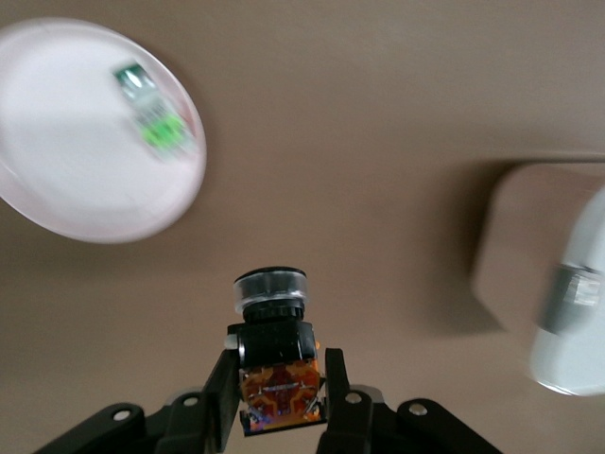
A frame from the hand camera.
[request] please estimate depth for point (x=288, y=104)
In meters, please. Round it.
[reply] 0.35m
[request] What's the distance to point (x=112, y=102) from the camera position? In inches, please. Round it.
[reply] 12in
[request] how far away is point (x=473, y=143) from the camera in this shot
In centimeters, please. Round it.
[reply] 41cm
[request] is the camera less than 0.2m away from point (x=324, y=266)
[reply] no
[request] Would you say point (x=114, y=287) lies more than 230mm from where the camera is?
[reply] yes
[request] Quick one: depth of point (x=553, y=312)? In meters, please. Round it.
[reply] 0.33m
